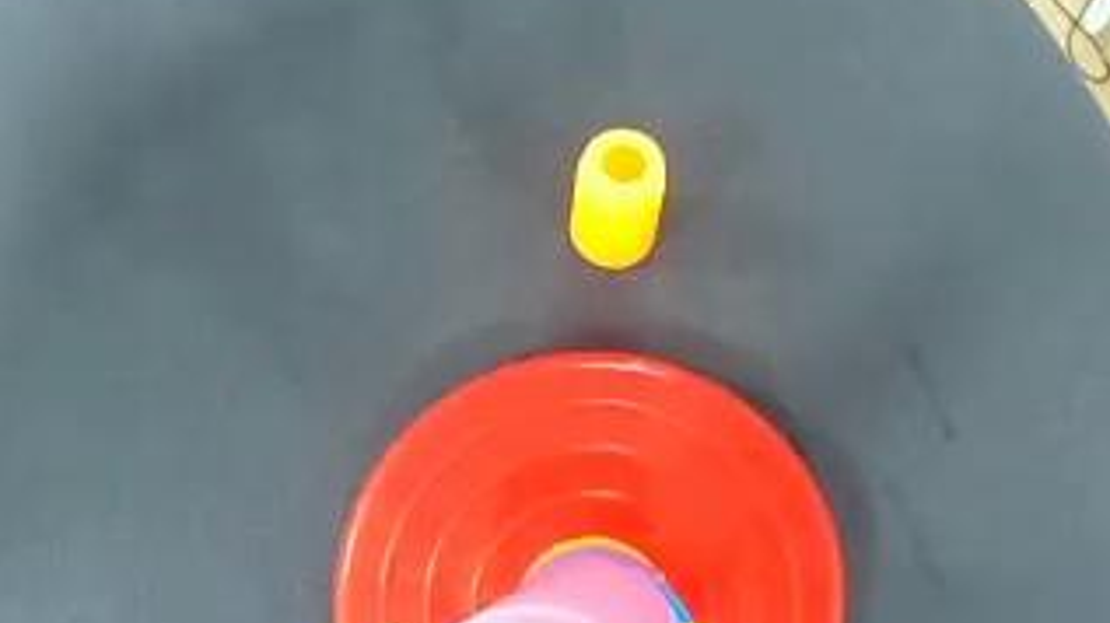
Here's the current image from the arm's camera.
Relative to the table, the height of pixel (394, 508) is 2 centimetres.
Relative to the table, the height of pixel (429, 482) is 2 centimetres.
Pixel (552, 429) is 2 centimetres above the table.
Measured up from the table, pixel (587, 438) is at 2 centimetres.
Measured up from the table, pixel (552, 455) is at 2 centimetres.
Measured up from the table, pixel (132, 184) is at 0 centimetres.
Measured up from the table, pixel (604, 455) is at 2 centimetres.
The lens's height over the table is 26 centimetres.
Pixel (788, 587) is 2 centimetres above the table.
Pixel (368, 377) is 0 centimetres above the table.
